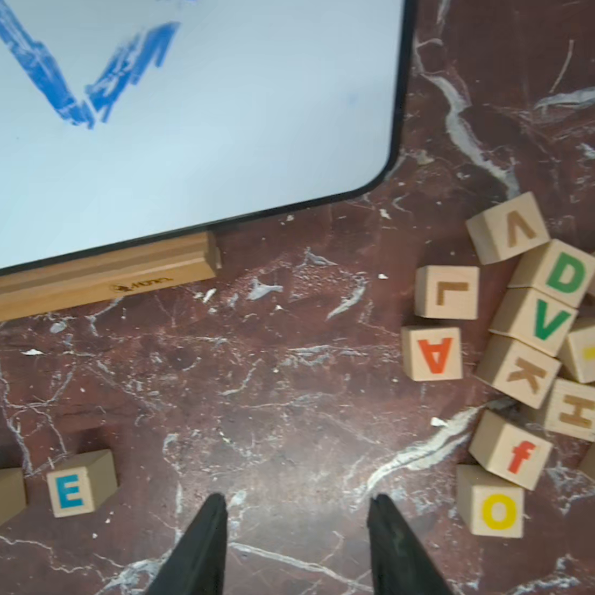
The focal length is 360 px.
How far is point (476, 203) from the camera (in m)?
0.246
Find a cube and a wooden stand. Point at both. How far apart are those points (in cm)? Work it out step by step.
Cube: pixel (506, 229), depth ≈ 21.6 cm
Wooden stand: pixel (169, 263), depth ≈ 20.3 cm
Offset across the image ≈ 19.7 cm
Depth offset = 21.6 - 20.3 = 1.3 cm
Distance = √(offset across the image² + depth offset²) = √(19.7² + 1.3²) = 19.7 cm
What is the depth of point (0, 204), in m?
0.177
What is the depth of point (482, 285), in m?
0.247
